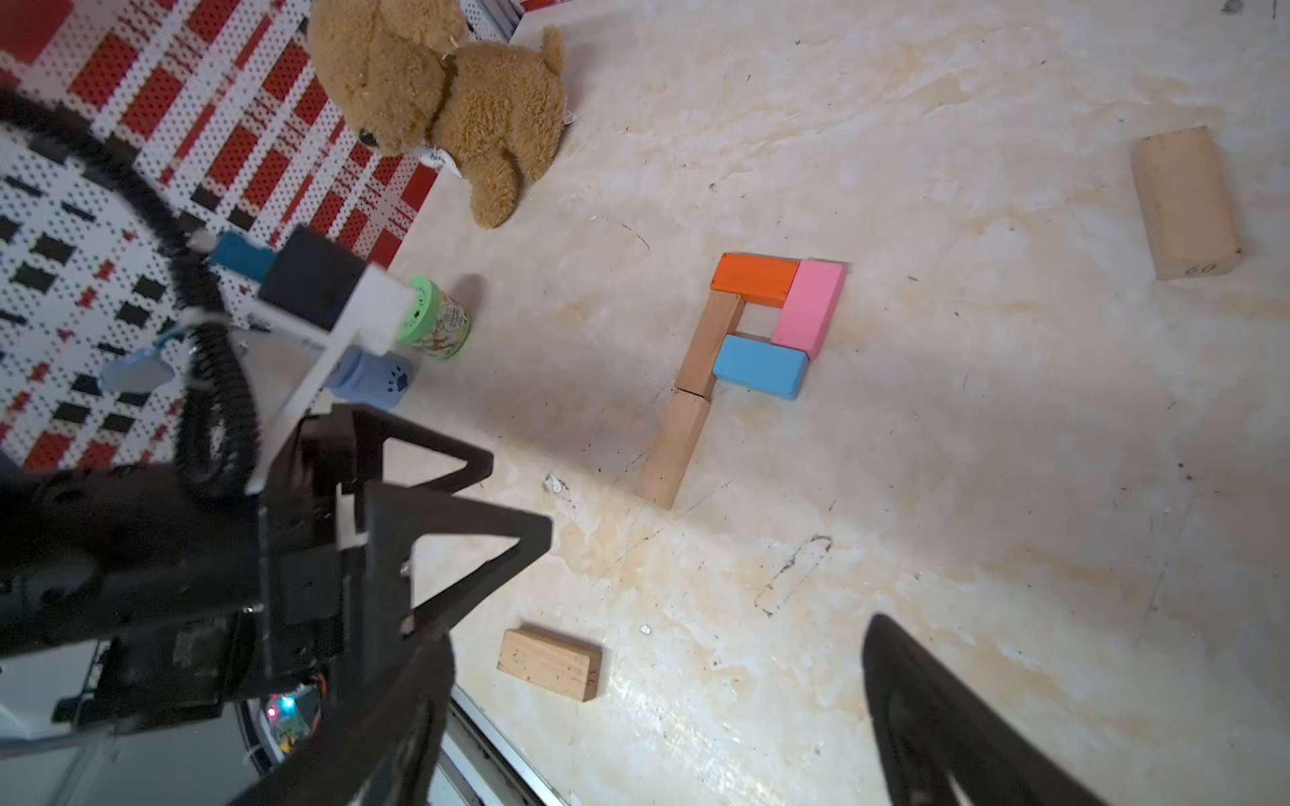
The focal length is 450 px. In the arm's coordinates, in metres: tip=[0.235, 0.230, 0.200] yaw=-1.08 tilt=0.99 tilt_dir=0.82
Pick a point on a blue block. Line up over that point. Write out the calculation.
Blue block: at (759, 365)
Going straight down, the gripper lands at: (802, 640)
Gap right in the image: about -0.004 m
Gap up in the image: about 0.153 m
Image right, in the arm's axes = (cos(yaw), sin(yaw)) = (cos(-1.08), sin(-1.08)) = (0.471, -0.882)
Image up, in the arm's axes = (-sin(yaw), cos(yaw)) = (0.882, 0.471)
Move = gap right * image right + gap up * image up = -0.004 * (0.471, -0.882) + 0.153 * (0.882, 0.471) = (0.133, 0.076) m
New position = tip + move = (0.235, 0.230) + (0.133, 0.076) = (0.368, 0.306) m
Length of the move = sqrt(0.133^2 + 0.076^2) = 0.153 m
Lined up before moving (within 0.02 m)? 0.153 >= 0.02, so no
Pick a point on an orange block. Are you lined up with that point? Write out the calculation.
Orange block: at (750, 275)
Going straight down, the gripper lands at: (802, 640)
Gap right in the image: about -0.003 m
Gap up in the image: about 0.221 m
Image right, in the arm's axes = (cos(yaw), sin(yaw)) = (cos(-1.08), sin(-1.08)) = (0.471, -0.882)
Image up, in the arm's axes = (-sin(yaw), cos(yaw)) = (0.882, 0.471)
Move = gap right * image right + gap up * image up = -0.003 * (0.471, -0.882) + 0.221 * (0.882, 0.471) = (0.194, 0.107) m
New position = tip + move = (0.235, 0.230) + (0.194, 0.107) = (0.429, 0.337) m
Length of the move = sqrt(0.194^2 + 0.107^2) = 0.222 m
Lined up (within 0.02 m)? 0.222 >= 0.02, so no
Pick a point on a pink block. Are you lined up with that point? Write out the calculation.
Pink block: at (817, 281)
Going straight down, the gripper lands at: (802, 640)
Gap right in the image: about 0.040 m
Gap up in the image: about 0.201 m
Image right, in the arm's axes = (cos(yaw), sin(yaw)) = (cos(-1.08), sin(-1.08)) = (0.471, -0.882)
Image up, in the arm's axes = (-sin(yaw), cos(yaw)) = (0.882, 0.471)
Move = gap right * image right + gap up * image up = 0.040 * (0.471, -0.882) + 0.201 * (0.882, 0.471) = (0.196, 0.059) m
New position = tip + move = (0.235, 0.230) + (0.196, 0.059) = (0.431, 0.289) m
Length of the move = sqrt(0.196^2 + 0.059^2) = 0.205 m
Lined up (within 0.02 m)? 0.205 >= 0.02, so no
